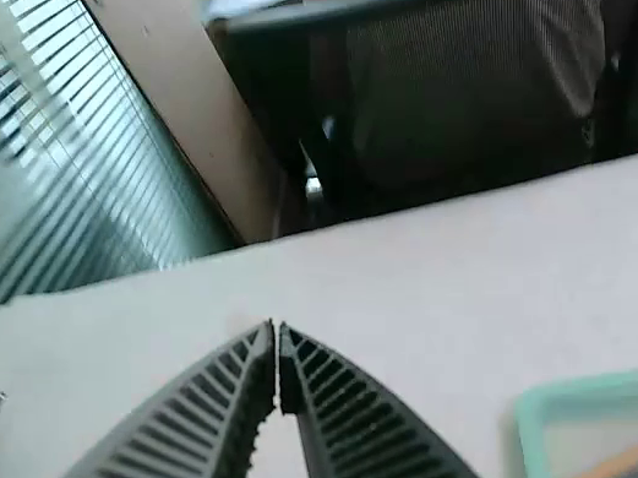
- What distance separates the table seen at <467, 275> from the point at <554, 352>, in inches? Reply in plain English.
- ~4.0 inches
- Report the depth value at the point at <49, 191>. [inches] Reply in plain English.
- Roughly 35.0 inches from the viewpoint.
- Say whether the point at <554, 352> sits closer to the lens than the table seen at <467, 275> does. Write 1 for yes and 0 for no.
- 1
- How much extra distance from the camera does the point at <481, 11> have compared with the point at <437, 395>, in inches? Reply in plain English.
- By about 9.8 inches.
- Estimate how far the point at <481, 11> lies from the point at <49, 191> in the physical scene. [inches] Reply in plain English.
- Around 27.4 inches.
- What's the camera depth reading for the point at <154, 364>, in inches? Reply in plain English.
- That's 19.5 inches.
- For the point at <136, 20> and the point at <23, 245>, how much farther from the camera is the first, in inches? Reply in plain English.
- About 13.8 inches.
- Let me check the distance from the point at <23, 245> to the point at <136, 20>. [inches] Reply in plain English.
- Straight line: 23.2 inches.
